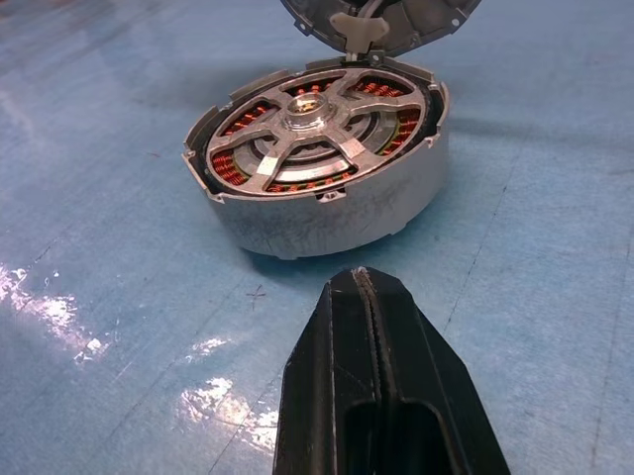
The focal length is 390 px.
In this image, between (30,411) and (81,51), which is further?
(81,51)

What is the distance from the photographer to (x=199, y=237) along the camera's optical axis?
16.4 cm

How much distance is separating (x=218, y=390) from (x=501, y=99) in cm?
17.5

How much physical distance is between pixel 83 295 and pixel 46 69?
386 millimetres

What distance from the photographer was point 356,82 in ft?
0.519

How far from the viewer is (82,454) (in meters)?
0.109

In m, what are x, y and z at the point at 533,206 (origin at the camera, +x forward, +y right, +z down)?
(0.135, 0.077, -0.011)

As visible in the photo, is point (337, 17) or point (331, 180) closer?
point (331, 180)

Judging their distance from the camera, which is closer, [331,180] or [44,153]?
[331,180]

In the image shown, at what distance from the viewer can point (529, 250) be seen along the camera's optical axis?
0.405 ft

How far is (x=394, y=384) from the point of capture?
61mm

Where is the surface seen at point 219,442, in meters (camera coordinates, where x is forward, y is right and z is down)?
(0.103, -0.025, 0.054)

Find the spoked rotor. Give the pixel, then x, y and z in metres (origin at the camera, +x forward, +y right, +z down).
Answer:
[315,128], at (0.140, 0.001, -0.039)

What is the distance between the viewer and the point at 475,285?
0.120 metres

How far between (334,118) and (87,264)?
0.121 m

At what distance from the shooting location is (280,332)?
12.3 cm

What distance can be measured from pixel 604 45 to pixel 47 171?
0.323 m

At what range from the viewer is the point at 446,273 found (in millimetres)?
125
